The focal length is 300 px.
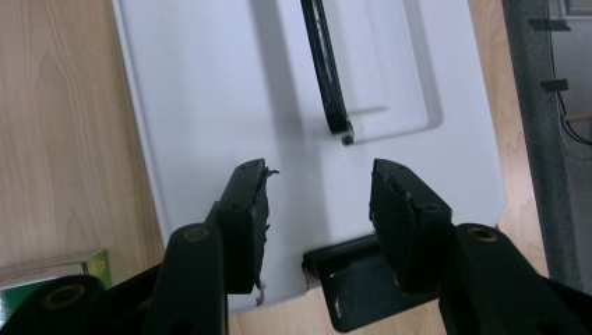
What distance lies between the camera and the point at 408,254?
7.4 centimetres

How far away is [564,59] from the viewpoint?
3.879 feet

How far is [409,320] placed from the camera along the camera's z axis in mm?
306

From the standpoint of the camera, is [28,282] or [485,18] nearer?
[28,282]

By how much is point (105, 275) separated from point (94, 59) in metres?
0.173

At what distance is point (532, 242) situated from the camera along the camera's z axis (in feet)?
1.144

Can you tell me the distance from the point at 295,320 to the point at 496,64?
0.355 meters

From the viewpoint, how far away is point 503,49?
0.351 metres

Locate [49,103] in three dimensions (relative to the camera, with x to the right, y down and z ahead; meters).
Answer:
(-0.194, -0.050, 0.237)

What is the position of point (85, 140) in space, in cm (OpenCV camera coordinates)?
(-16.9, -2.2, 24.2)

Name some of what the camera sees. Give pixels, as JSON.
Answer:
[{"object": "black handle", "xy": [328, 71]}]

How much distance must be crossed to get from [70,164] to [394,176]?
0.842 ft

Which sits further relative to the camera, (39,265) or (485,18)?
(485,18)

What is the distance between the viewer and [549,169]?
1146 mm

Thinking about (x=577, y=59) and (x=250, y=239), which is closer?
(x=250, y=239)

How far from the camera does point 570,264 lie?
3.796 ft

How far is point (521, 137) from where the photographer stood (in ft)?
1.153

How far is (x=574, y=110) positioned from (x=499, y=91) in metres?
1.211
